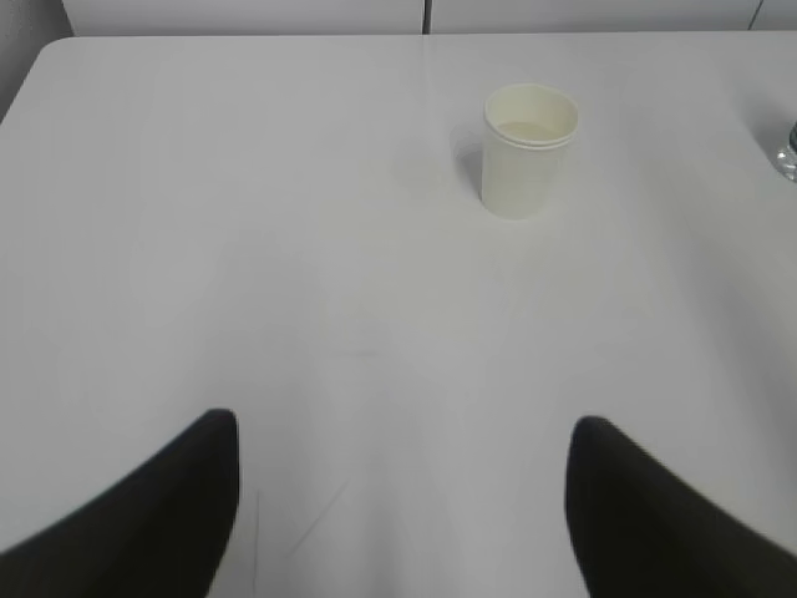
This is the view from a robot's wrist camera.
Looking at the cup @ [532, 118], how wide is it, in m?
Probably around 0.058 m.
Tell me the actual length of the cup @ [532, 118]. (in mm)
Best guess, 99 mm.
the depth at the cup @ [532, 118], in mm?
The cup @ [532, 118] sits about 481 mm away.
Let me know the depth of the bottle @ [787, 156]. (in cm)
That's 55.3 cm.
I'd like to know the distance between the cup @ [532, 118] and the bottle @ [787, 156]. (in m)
About 0.254 m apart.
